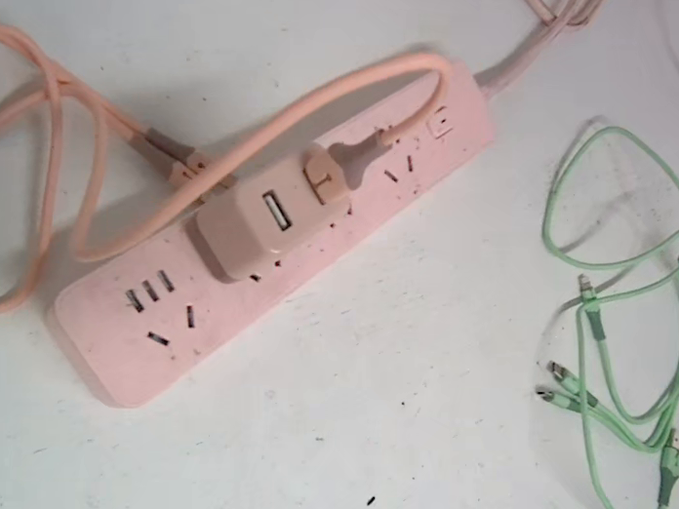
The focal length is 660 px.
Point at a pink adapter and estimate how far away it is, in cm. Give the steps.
Pixel: (261, 224)
Edges: (208, 248), (342, 167)
Span in the image = √((342 − 208)² + (248 − 167)²) = 157 px
Actual span ≈ 5.3 cm
Depth = focal length × actual span ÷ span in the image = 660 × 5.3 ÷ 157 = 22.3 cm
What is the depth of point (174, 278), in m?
0.234
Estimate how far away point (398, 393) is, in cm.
32.1
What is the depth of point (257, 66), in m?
0.295
